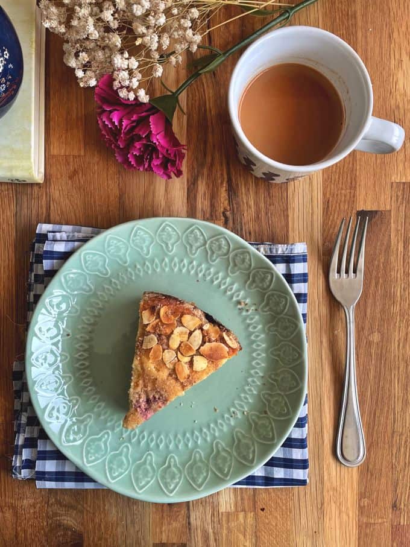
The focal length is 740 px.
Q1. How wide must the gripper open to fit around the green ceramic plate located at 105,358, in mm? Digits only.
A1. 207

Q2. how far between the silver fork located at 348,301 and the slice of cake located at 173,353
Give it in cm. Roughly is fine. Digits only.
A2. 14

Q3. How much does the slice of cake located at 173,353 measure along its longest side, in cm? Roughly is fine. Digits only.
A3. 10

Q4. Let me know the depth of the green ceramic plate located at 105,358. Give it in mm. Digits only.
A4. 554

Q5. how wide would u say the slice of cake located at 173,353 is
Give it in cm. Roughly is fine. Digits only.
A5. 6

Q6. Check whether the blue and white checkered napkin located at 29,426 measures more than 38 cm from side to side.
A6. No.

